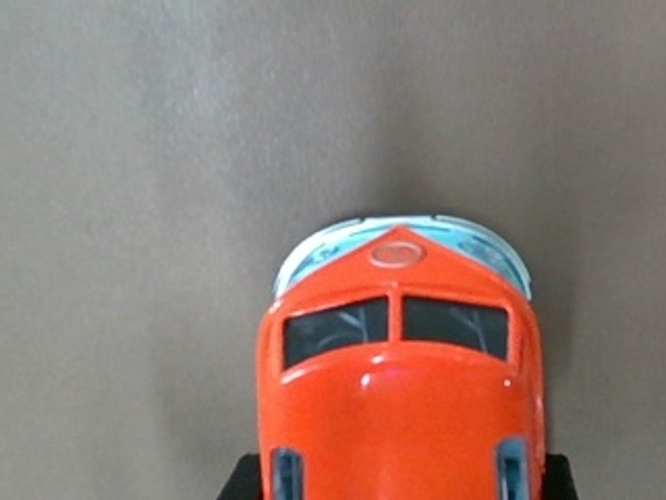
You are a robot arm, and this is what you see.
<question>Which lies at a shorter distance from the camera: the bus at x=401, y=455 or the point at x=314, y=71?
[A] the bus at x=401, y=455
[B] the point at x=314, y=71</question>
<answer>A</answer>
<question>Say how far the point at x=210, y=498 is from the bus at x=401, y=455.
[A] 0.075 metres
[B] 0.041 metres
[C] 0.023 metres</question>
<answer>A</answer>
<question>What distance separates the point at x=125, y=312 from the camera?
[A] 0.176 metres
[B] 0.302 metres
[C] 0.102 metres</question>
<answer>A</answer>
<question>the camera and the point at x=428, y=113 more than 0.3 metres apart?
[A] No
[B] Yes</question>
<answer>A</answer>
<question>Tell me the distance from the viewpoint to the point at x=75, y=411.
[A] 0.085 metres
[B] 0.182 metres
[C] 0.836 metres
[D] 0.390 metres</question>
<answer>B</answer>
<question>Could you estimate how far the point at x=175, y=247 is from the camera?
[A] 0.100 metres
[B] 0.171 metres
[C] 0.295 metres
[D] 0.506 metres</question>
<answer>B</answer>
